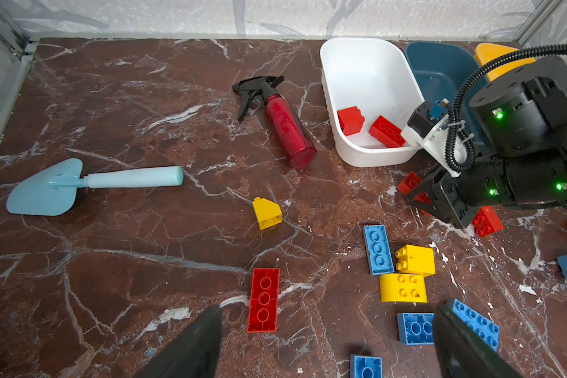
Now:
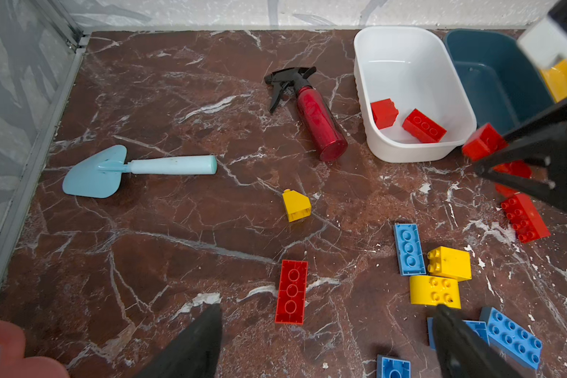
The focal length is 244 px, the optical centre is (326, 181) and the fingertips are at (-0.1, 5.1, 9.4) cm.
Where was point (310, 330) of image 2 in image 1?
[283, 337]
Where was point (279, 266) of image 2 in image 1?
[251, 275]
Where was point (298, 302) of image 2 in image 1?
[270, 310]
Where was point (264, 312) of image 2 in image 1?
[236, 323]
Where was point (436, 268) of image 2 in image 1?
[403, 265]
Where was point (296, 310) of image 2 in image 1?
[268, 318]
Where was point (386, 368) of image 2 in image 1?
[358, 366]
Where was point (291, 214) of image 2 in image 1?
[262, 222]
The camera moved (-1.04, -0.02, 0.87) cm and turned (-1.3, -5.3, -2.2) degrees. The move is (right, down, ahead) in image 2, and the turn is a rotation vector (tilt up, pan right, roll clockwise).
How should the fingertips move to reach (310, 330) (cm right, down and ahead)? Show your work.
Same point in image 1: (283, 337)
Lens distortion: small
Corrected for the turn = (283, 337) rotated by (1.3, 5.3, 2.2) degrees = (301, 326)
Disparity in x = 301 - 310 = -9 px, too small to triangulate
Estimated depth ~ 28.8 cm
Right of the camera ~ -2.0 cm
Down from the camera ~ 16.5 cm
From the fingertips = (right, down, depth) - fingertips = (-2.0, 16.5, 28.8) - (-0.1, 5.1, 9.4) = (-1.9, 11.4, 19.4) cm
Is that point where the fingertips would close? no
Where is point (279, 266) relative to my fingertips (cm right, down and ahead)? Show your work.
Same point in image 1: (251, 275)
Lens distortion: small
Corrected for the turn = (251, 275) rotated by (1.3, 5.3, 2.2) degrees = (272, 264)
Disparity in x = 272 - 279 = -7 px, too small to triangulate
Estimated depth ~ 31.4 cm
Right of the camera ~ -6.1 cm
Down from the camera ~ 10.3 cm
From the fingertips = (right, down, depth) - fingertips = (-6.1, 10.3, 31.4) - (-0.1, 5.1, 9.4) = (-6.0, 5.2, 22.0) cm
Is that point where the fingertips would close? no
